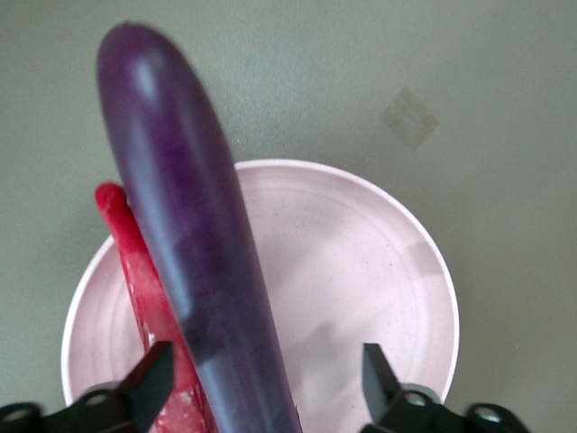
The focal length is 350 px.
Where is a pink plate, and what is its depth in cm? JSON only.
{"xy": [355, 271], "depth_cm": 19.6}
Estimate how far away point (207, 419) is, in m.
0.17
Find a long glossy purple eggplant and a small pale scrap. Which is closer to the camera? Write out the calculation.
Long glossy purple eggplant: pixel (171, 152), depth ≈ 12.0 cm
Small pale scrap: pixel (409, 119), depth ≈ 19.4 cm
Comparison: 12.0 < 19.4
Closer to the camera: long glossy purple eggplant
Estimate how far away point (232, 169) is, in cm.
13.8
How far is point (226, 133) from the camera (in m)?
0.18
